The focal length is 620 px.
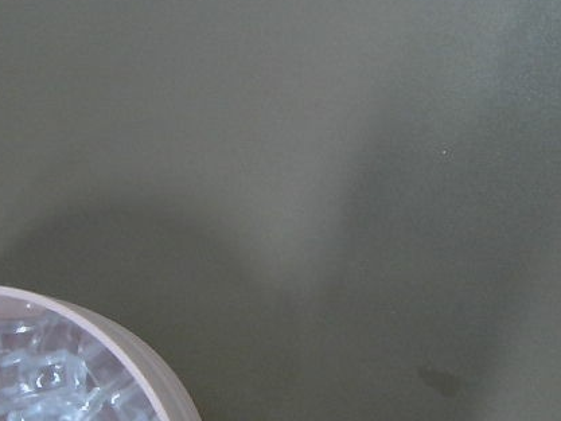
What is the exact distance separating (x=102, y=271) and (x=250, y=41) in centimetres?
15.6

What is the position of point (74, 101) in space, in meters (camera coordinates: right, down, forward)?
(-0.122, -0.065, 0.380)

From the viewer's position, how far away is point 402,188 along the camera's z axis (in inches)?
12.71

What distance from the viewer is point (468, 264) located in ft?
1.018

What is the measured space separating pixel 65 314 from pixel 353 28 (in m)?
0.206

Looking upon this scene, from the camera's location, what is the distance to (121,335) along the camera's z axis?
0.277m

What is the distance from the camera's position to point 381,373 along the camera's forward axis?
316 millimetres

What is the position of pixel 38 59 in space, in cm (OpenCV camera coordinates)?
(-14.7, -9.2, 39.0)

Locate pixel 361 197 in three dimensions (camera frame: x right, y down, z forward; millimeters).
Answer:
(43, -7, 328)

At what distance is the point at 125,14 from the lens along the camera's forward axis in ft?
1.237

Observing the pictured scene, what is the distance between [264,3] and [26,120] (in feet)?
0.528

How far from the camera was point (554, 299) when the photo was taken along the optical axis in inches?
11.72

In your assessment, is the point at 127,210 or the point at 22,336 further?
the point at 127,210

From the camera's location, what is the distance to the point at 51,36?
38.9 cm

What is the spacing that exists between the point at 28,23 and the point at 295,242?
21.9 centimetres

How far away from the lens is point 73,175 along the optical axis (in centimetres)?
37.5

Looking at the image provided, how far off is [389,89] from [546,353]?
0.156m

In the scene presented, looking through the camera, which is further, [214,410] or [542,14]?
[214,410]

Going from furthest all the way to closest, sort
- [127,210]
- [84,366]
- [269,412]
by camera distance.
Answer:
[127,210] → [269,412] → [84,366]

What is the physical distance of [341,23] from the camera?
1.118 ft

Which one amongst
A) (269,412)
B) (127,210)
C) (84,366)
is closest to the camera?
(84,366)

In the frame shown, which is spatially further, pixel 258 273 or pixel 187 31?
pixel 187 31
